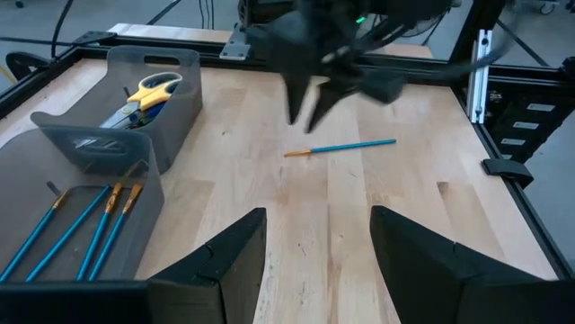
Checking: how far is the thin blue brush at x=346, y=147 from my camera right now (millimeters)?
About 411 mm
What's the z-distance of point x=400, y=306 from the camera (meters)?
About 0.084 m
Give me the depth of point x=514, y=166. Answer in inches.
About 15.3 in
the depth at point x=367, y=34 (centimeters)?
About 25.8 cm
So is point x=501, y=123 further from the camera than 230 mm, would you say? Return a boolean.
True
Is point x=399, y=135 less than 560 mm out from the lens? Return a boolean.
True
